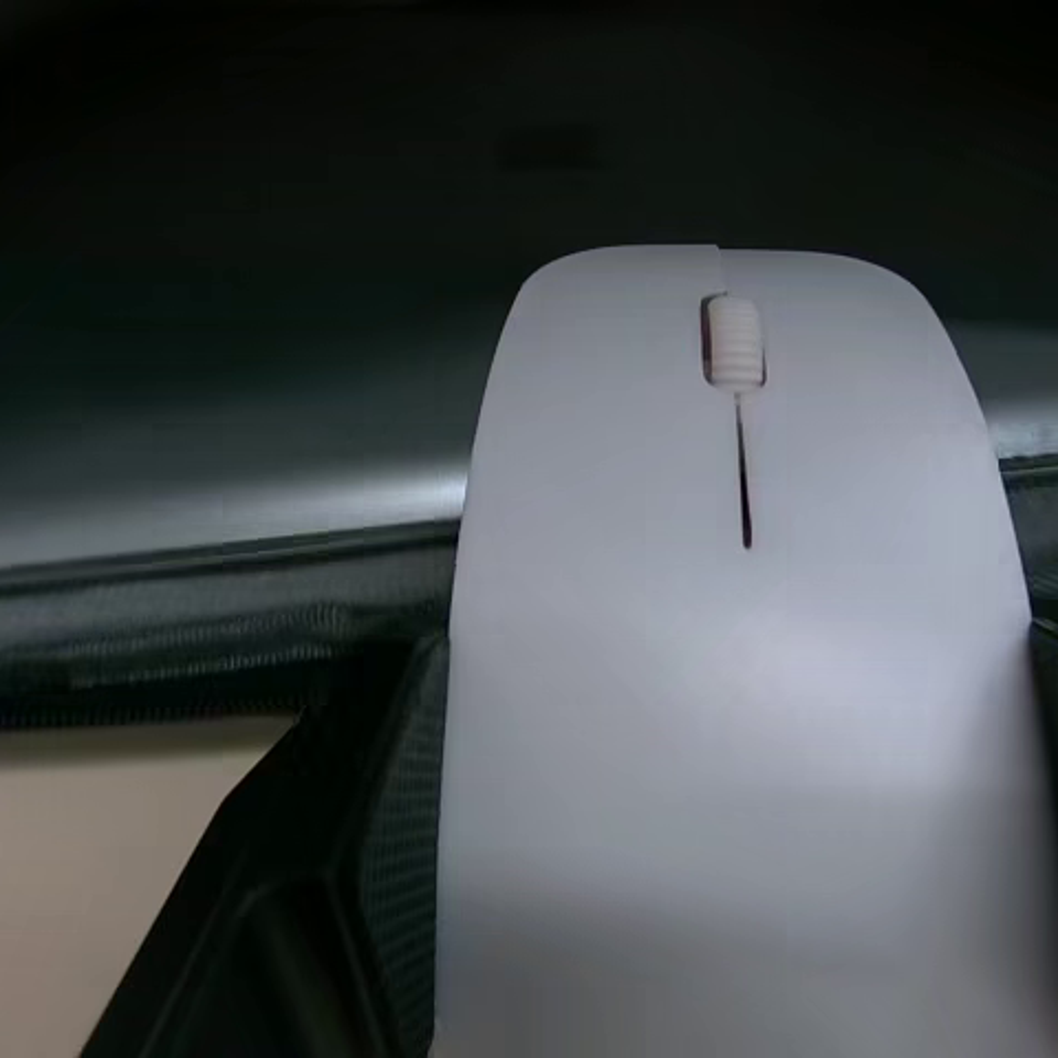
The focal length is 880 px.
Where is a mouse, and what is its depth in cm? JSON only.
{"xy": [746, 803], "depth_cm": 7.4}
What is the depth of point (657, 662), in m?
0.08
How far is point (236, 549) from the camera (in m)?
0.11
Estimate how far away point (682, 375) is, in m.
0.10
